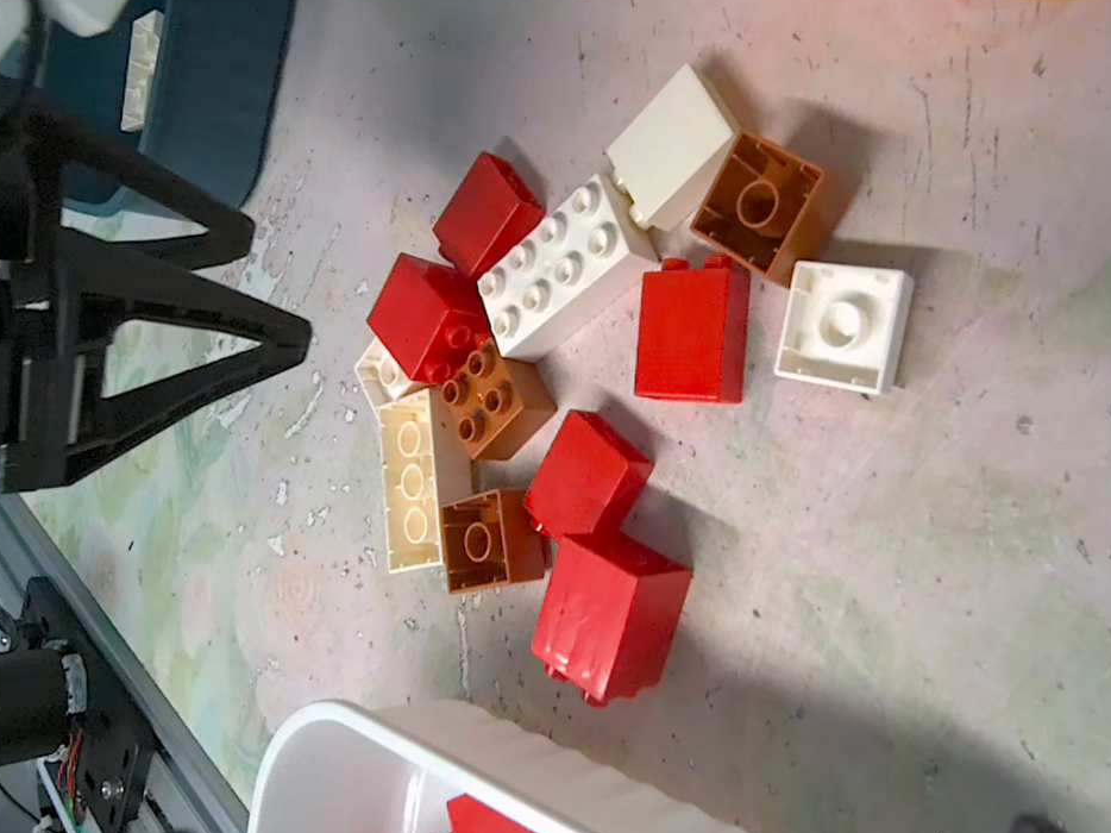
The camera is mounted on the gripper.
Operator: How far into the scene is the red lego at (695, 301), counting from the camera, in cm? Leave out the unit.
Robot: 25.2
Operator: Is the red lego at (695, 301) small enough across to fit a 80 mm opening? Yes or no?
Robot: yes
